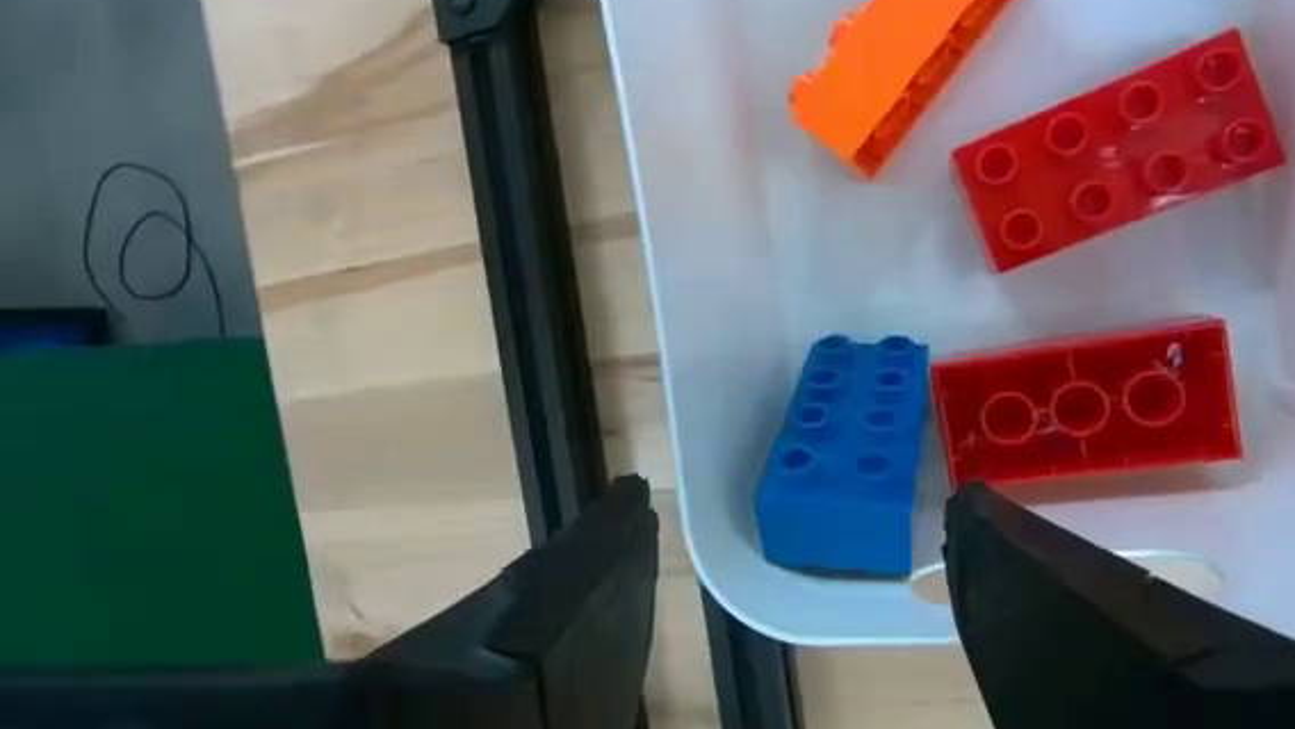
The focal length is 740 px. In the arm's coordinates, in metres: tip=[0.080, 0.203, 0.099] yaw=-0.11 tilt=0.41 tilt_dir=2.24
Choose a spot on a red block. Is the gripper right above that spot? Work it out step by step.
Red block: pixel (1163, 137)
Going straight down, the gripper lands at: (856, 455)
Error right in the picture ≈ 0.065 m
Error up in the picture ≈ 0.071 m
Picture right, in the arm's axes = (cos(yaw), sin(yaw)) = (cos(-0.11), sin(-0.11)) = (0.994, -0.110)
Picture up, in the arm's axes = (-sin(yaw), cos(yaw)) = (0.110, 0.994)
Move = error right × picture right + error up × picture up = 0.065 × (0.994, -0.110) + 0.071 × (0.110, 0.994) = (0.072, 0.063) m
Target = tip + move = (0.080, 0.203) + (0.072, 0.063) = (0.152, 0.266) m
Distance to move = √(0.072² + 0.063²) = 0.096 m
Lined up (within 0.02 m)? 0.096 ≥ 0.02, so no
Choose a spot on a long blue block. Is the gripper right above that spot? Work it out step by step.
Long blue block: pixel (837, 479)
Going straight down, the gripper lands at: (856, 455)
Error right in the picture ≈ -0.004 m
Error up in the picture ≈ -0.004 m
Picture right, in the arm's axes = (cos(yaw), sin(yaw)) = (cos(-0.11), sin(-0.11)) = (0.994, -0.110)
Picture up, in the arm's axes = (-sin(yaw), cos(yaw)) = (0.110, 0.994)
Move = error right × picture right + error up × picture up = -0.004 × (0.994, -0.110) + (-0.004) × (0.110, 0.994) = (-0.004, -0.004) m
Target = tip + move = (0.080, 0.203) + (-0.004, -0.004) = (0.076, 0.199) m
Distance to move = √((-0.004)² + (-0.004)²) = 0.006 m
Lined up (within 0.02 m)? 0.006 < 0.02, so yes
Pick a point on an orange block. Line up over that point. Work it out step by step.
Orange block: pixel (903, 42)
Going straight down, the gripper lands at: (856, 455)
Error right in the picture ≈ 0.008 m
Error up in the picture ≈ 0.093 m
Picture right, in the arm's axes = (cos(yaw), sin(yaw)) = (cos(-0.11), sin(-0.11)) = (0.994, -0.110)
Picture up, in the arm's axes = (-sin(yaw), cos(yaw)) = (0.110, 0.994)
Move = error right × picture right + error up × picture up = 0.008 × (0.994, -0.110) + 0.093 × (0.110, 0.994) = (0.018, 0.092) m
Target = tip + move = (0.080, 0.203) + (0.018, 0.092) = (0.098, 0.295) m
Distance to move = √(0.018² + 0.092²) = 0.094 m
Lined up already (within 0.02 m)? 0.094 ≥ 0.02, so no
